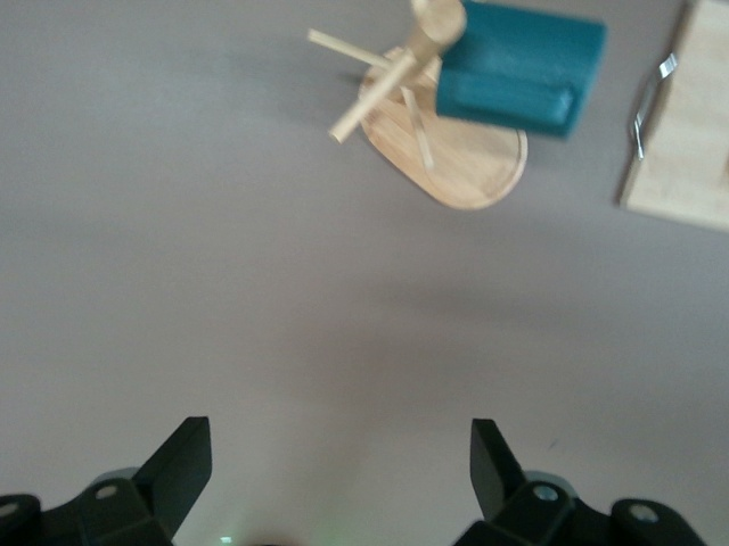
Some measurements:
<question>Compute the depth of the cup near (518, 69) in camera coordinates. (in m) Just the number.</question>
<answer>0.266</answer>
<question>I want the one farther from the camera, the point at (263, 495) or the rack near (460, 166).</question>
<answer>point at (263, 495)</answer>
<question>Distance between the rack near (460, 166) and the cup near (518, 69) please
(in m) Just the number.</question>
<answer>0.267</answer>
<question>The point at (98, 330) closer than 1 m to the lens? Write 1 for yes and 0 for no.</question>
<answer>1</answer>
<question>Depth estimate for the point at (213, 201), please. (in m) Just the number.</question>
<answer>0.537</answer>
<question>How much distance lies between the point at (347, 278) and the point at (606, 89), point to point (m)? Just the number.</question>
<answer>0.388</answer>
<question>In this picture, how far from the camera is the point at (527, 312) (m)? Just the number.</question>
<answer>0.598</answer>
